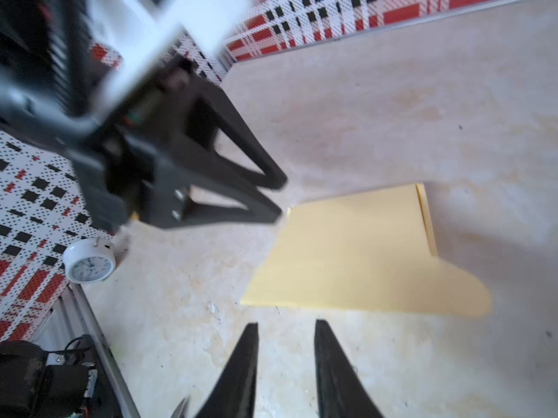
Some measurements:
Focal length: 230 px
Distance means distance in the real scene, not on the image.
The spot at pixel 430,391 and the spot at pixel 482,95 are 31 cm apart.
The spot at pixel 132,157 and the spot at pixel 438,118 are 34 cm apart.
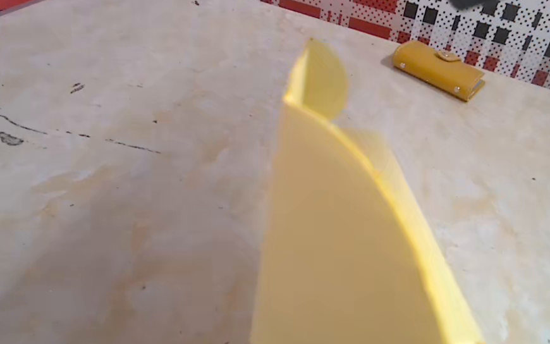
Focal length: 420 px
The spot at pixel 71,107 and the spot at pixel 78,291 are 18 cm apart.
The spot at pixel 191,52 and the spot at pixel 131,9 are 12 cm apart.
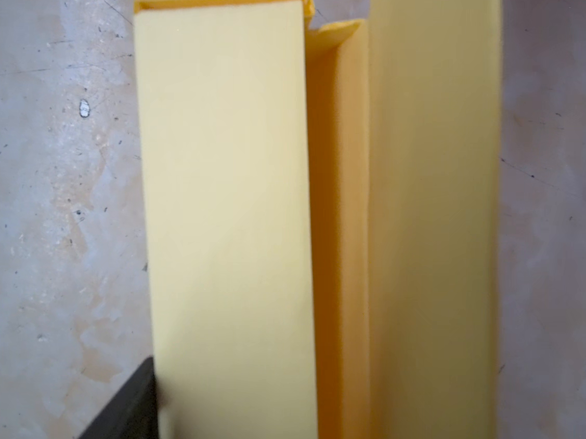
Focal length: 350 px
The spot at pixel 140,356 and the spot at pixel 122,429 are 13 cm apart.
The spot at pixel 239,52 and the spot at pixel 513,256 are 21 cm apart.
